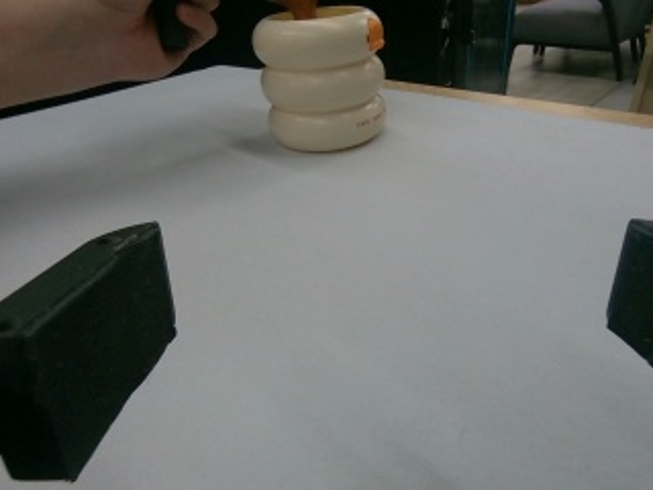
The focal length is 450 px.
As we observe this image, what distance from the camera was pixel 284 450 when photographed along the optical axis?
152mm

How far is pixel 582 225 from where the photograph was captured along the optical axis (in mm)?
239

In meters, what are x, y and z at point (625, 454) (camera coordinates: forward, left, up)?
(0.133, -0.095, -0.066)

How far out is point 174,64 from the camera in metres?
0.359

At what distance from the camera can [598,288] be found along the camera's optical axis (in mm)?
196

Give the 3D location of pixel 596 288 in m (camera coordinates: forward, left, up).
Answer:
(0.196, -0.125, -0.020)

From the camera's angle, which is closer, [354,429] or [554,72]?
[354,429]

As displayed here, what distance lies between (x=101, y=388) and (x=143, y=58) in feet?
1.075

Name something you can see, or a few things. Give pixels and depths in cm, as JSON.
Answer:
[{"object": "cup", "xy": [323, 80], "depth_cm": 33.3}]

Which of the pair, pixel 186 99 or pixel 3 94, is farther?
pixel 186 99

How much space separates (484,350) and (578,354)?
3.6 cm

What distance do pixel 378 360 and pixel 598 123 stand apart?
31.8 centimetres

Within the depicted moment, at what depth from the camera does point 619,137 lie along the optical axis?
332 millimetres

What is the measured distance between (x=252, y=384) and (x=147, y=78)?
0.278 meters

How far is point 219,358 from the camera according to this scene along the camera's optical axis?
0.629ft

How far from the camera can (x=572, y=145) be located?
328 millimetres

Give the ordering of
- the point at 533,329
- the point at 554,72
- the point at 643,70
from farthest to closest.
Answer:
the point at 554,72, the point at 643,70, the point at 533,329

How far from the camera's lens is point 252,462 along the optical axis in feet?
0.494
